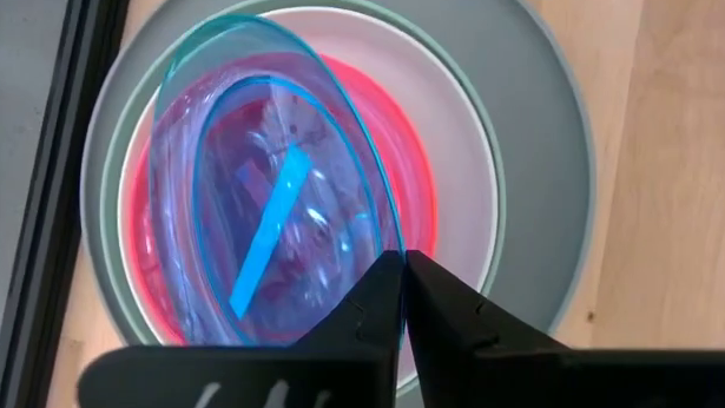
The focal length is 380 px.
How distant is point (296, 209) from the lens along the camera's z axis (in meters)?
0.162

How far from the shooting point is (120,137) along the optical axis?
201mm

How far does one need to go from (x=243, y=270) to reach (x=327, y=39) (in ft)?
0.380

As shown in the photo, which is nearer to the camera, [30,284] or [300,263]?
[300,263]

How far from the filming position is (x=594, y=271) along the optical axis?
181mm

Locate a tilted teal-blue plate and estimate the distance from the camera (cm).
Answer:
[270,204], 16.5 cm

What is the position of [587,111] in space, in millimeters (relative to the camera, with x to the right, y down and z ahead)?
(112, -46, 187)

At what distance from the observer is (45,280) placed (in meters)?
0.230

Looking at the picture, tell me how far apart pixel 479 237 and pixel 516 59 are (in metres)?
0.091

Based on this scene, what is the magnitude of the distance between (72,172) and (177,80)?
0.353 feet

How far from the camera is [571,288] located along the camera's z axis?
0.164 m

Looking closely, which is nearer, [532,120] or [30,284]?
[532,120]

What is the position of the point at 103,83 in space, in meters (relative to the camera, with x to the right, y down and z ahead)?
(-0.163, -0.076, 0.240)

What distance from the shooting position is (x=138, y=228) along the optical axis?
0.200 m

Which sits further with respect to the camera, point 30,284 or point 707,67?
point 30,284

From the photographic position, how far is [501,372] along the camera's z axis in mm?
48

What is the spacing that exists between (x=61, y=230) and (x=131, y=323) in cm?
7.9

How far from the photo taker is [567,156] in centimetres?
17.1
